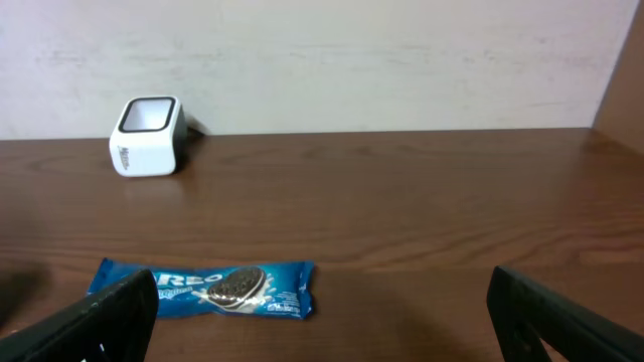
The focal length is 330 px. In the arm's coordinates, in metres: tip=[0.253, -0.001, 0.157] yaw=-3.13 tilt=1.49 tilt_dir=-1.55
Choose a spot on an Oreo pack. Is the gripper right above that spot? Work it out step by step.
Oreo pack: at (206, 287)
Going straight down, the gripper lands: below the picture
Error right in the picture ≈ -0.102 m
Error up in the picture ≈ 0.134 m
Picture right, in the arm's axes = (cos(yaw), sin(yaw)) = (cos(-3.13), sin(-3.13)) = (-1.000, -0.012)
Picture up, in the arm's axes = (-sin(yaw), cos(yaw)) = (0.012, -1.000)
Move = error right × picture right + error up × picture up = -0.102 × (-1.000, -0.012) + 0.134 × (0.012, -1.000) = (0.104, -0.133) m
Goal = tip + move = (0.253, -0.001) + (0.104, -0.133) = (0.357, -0.134) m
Distance to move = √(0.104² + (-0.133)²) = 0.169 m
Lined up (within 0.02 m)? 0.169 ≥ 0.02, so no
